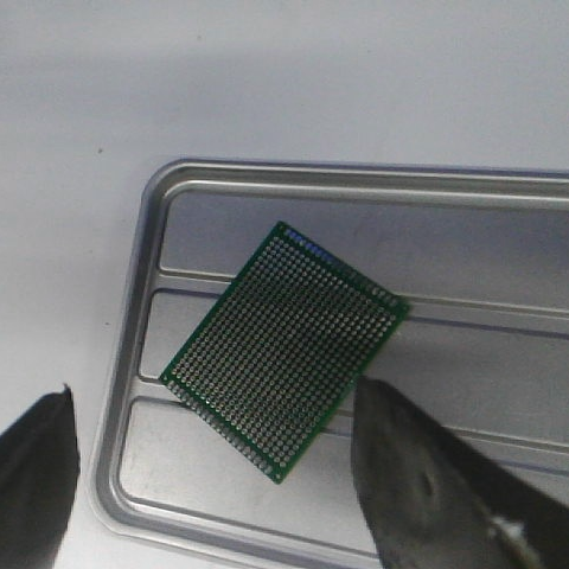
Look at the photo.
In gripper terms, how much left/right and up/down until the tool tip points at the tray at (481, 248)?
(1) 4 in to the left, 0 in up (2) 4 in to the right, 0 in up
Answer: (2)
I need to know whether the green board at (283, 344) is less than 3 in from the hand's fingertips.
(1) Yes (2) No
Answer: (2)
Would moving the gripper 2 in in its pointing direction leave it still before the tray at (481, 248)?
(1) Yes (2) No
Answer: (1)
